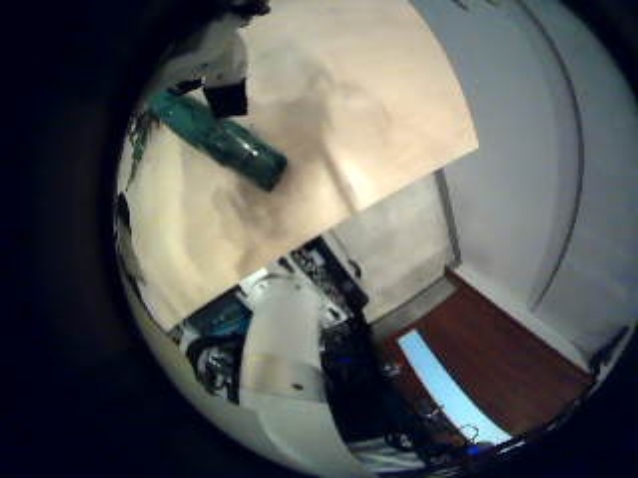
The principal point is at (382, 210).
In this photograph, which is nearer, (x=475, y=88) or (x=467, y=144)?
(x=467, y=144)

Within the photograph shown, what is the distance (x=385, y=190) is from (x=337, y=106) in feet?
0.327

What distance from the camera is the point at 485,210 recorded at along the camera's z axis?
2.545 ft

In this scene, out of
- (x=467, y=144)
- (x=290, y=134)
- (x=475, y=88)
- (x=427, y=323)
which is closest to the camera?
(x=290, y=134)

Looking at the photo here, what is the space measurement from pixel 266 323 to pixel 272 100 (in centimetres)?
24.2

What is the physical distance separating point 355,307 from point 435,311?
2.948ft

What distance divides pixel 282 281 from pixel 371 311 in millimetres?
1312

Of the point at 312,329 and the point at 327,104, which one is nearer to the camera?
the point at 327,104

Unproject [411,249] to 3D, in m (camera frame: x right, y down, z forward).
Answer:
(0.227, 0.314, 1.155)

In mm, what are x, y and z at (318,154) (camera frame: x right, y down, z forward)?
(-61, -53, 129)

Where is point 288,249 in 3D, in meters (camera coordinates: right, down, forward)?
(-0.102, 0.042, 0.140)

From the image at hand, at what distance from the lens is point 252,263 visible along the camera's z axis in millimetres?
127

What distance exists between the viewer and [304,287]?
0.188m

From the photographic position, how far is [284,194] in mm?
126

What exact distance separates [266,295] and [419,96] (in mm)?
333

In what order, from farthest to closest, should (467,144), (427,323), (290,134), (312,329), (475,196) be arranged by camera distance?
(427,323) > (475,196) > (467,144) > (312,329) > (290,134)

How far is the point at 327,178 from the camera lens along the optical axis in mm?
139

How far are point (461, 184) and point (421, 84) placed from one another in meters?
0.846

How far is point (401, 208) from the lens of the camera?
3.343 feet

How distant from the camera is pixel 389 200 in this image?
97.0cm

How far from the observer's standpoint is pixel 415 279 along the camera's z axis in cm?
128.0

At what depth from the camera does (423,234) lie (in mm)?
1153
